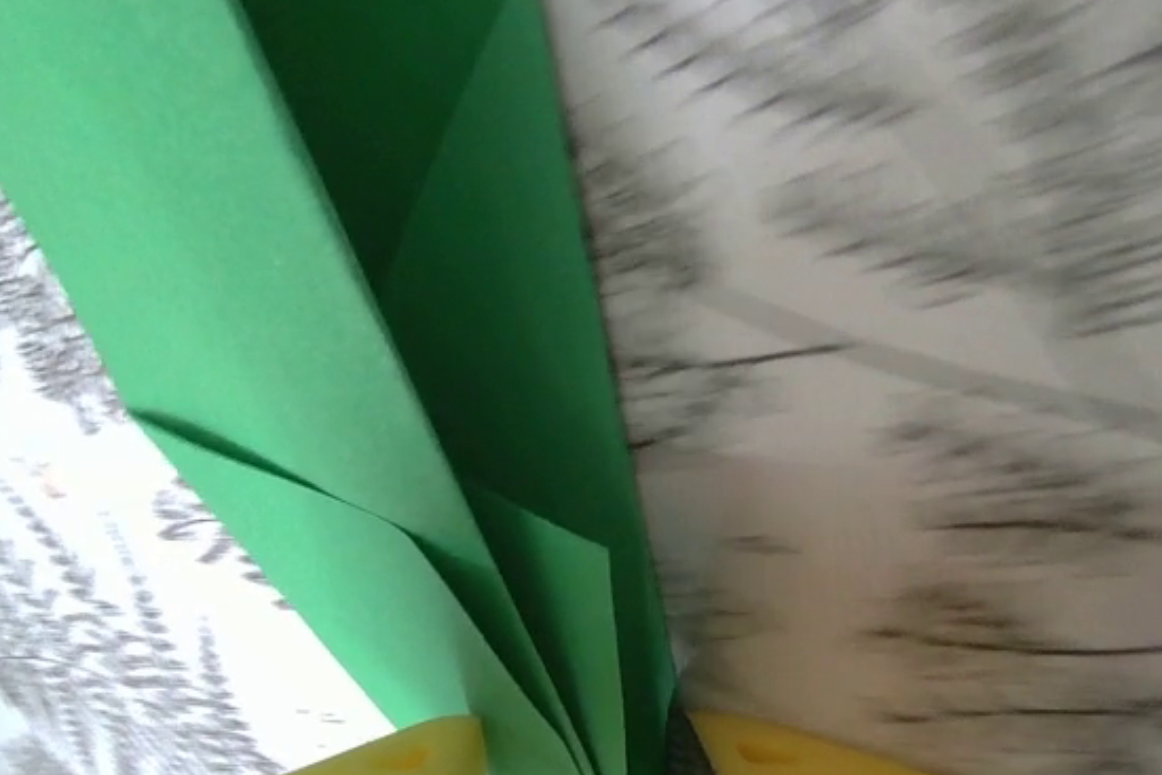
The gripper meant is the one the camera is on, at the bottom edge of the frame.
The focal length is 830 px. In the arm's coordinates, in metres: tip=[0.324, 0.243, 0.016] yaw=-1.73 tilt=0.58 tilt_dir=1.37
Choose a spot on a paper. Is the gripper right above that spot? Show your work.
Paper: at (313, 246)
Where the gripper would land: (582, 748)
Error right in the image ≈ -0.022 m
Error up in the image ≈ 0.056 m
Image right, in the arm's axes = (cos(yaw), sin(yaw)) = (cos(-1.73), sin(-1.73)) = (-0.159, -0.987)
Image up, in the arm's axes = (-sin(yaw), cos(yaw)) = (0.987, -0.159)
Move = error right × image right + error up × image up = -0.022 × (-0.159, -0.987) + 0.056 × (0.987, -0.159) = (0.059, 0.013) m
Goal = tip + move = (0.324, 0.243) + (0.059, 0.013) = (0.383, 0.256) m
Distance to move = √(0.059² + 0.013²) = 0.060 m
Lined up (within 0.02 m)? 0.060 ≥ 0.02, so no
